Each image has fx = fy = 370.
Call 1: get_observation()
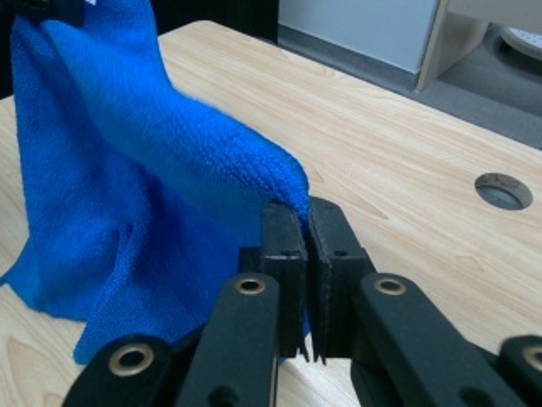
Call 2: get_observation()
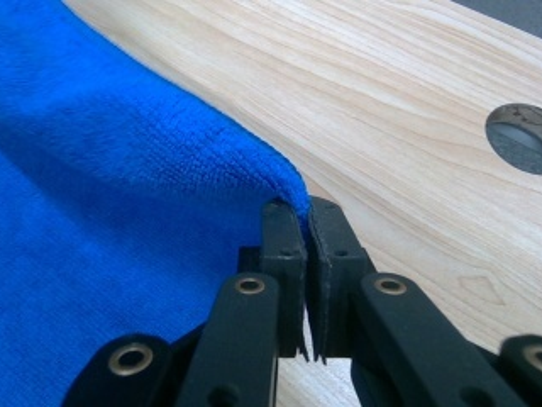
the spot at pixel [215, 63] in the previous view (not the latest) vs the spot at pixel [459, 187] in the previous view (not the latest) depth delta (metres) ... 0.181
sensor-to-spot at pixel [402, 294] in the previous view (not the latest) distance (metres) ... 0.067
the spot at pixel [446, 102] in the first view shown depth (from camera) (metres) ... 1.478
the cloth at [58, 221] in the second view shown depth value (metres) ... 0.172
